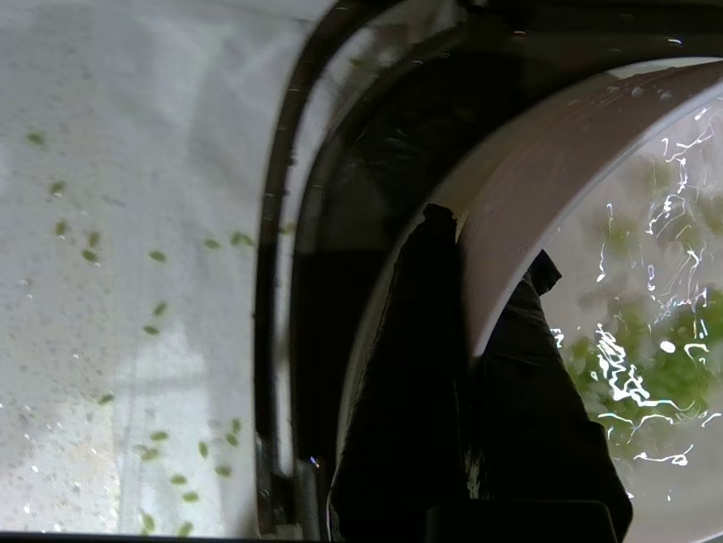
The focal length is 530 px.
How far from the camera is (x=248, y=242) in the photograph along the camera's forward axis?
1.070 ft

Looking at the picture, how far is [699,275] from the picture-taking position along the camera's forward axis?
149mm

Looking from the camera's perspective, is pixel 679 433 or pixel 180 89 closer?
pixel 679 433

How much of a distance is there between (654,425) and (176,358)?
258 millimetres

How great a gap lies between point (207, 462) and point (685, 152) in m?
0.291

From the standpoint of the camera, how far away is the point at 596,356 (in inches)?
6.04

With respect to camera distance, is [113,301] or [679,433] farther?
[113,301]

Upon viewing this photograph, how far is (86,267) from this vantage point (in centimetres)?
31.9

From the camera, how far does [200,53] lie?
0.327 metres

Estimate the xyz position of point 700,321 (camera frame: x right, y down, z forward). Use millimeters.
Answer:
(103, 15, 151)

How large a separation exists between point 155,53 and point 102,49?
3.1 centimetres

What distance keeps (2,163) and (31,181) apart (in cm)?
1.8

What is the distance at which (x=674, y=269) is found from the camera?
0.484ft

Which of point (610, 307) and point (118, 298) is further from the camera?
point (118, 298)

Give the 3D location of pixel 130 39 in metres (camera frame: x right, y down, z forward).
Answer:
(-0.139, -0.141, 0.331)

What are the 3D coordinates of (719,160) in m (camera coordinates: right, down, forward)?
(0.099, -0.031, 0.137)

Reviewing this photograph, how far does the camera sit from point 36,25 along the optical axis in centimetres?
32.6

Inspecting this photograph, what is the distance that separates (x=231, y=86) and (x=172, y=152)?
2.12 inches

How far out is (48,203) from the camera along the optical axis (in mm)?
319

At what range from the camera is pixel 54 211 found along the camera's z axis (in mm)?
319

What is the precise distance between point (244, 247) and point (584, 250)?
22.5cm
